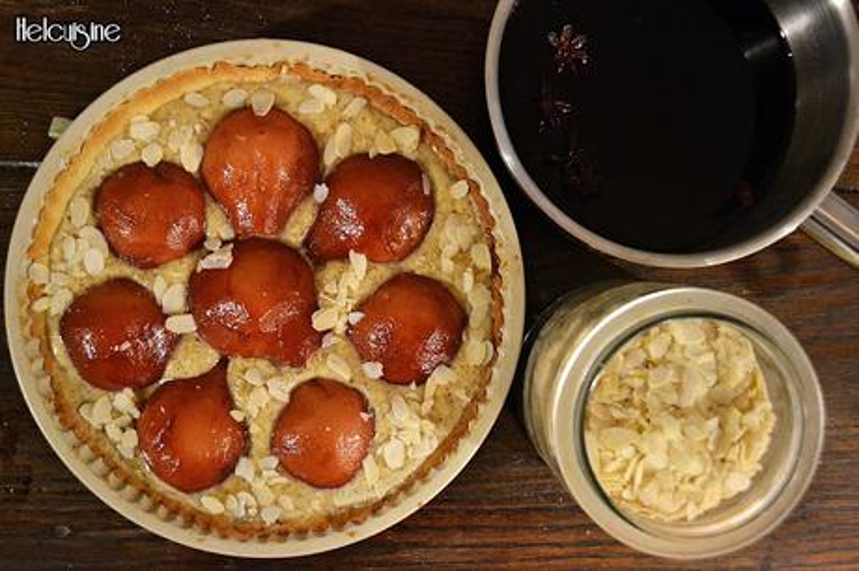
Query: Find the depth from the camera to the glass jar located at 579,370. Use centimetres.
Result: 86.6 centimetres
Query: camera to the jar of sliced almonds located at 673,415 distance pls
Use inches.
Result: 34.7 inches
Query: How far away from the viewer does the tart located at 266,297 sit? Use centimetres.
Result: 90.5 centimetres
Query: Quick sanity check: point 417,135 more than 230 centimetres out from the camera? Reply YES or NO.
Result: NO
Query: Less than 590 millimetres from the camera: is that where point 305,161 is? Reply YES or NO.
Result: NO
